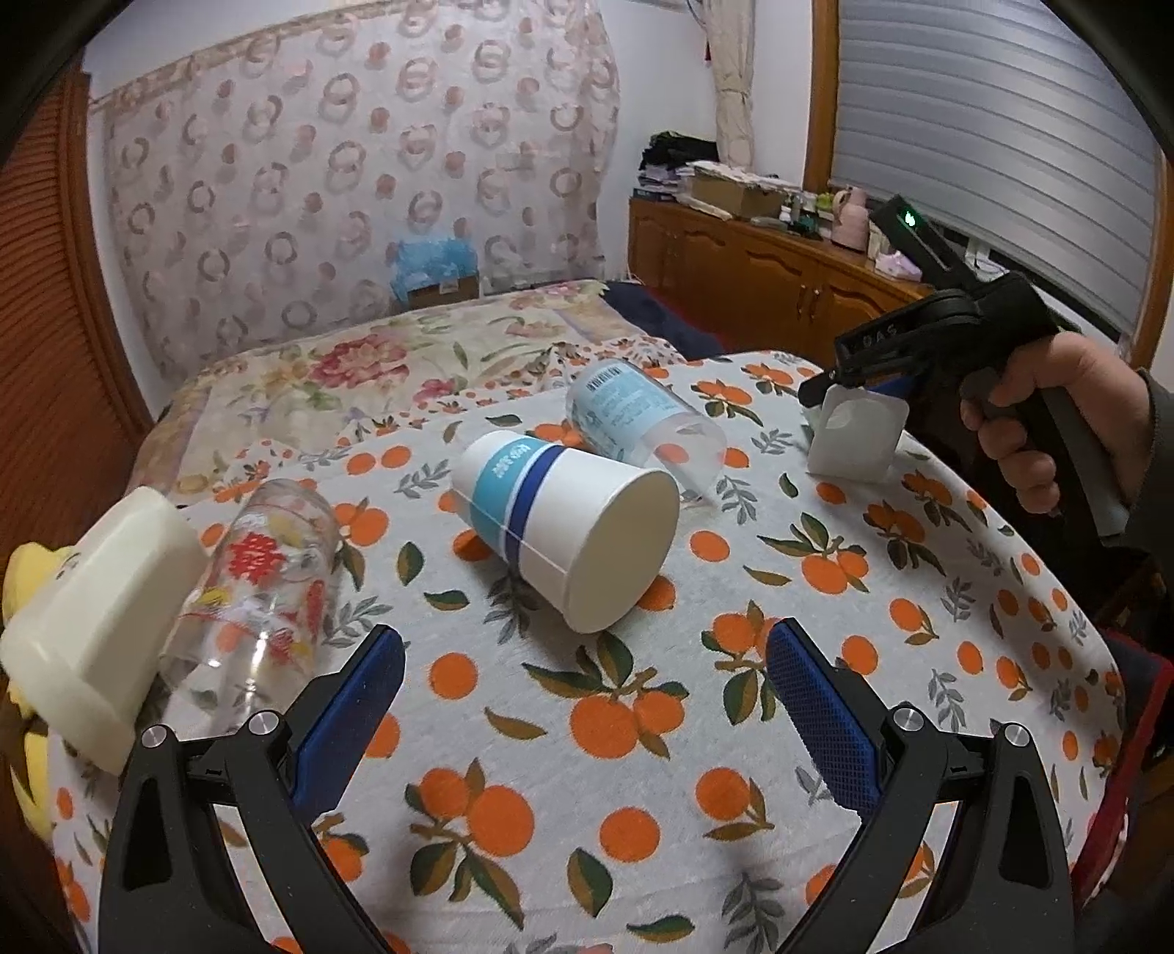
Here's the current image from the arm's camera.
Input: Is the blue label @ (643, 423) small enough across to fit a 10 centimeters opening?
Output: yep
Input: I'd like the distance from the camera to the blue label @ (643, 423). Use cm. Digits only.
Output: 21.3
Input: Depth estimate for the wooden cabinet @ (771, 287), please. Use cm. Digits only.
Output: 136.0
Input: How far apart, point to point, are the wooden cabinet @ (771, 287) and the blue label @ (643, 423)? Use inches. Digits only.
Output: 58.3
